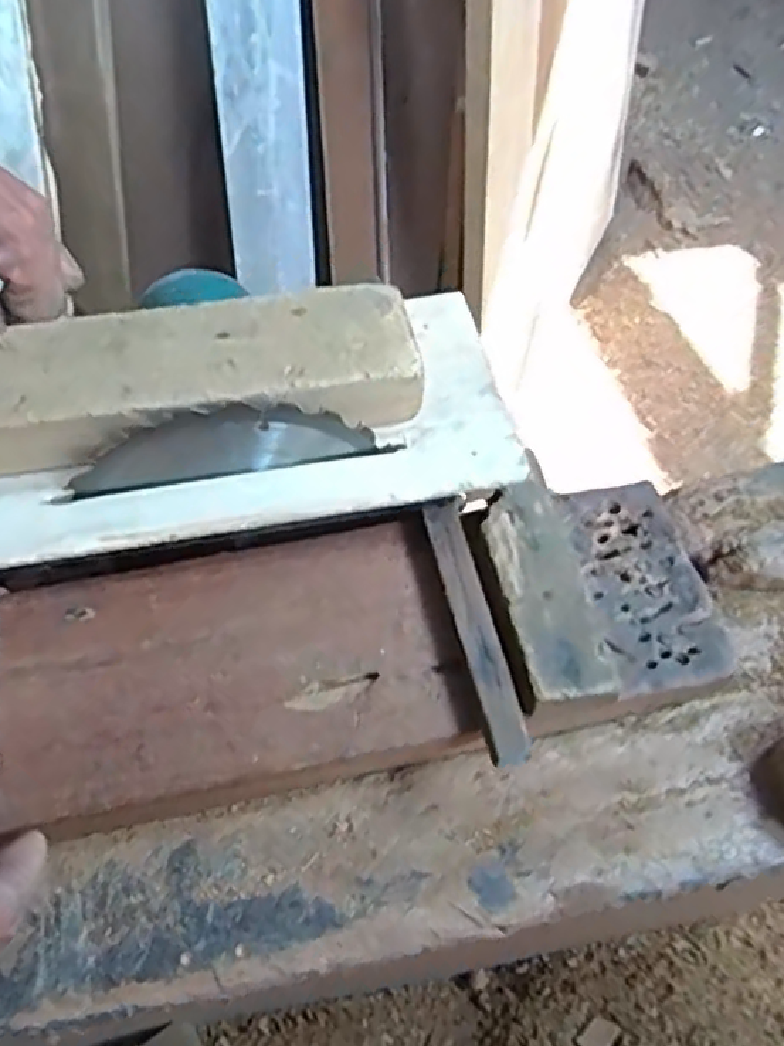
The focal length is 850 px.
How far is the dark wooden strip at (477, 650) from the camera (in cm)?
37.9
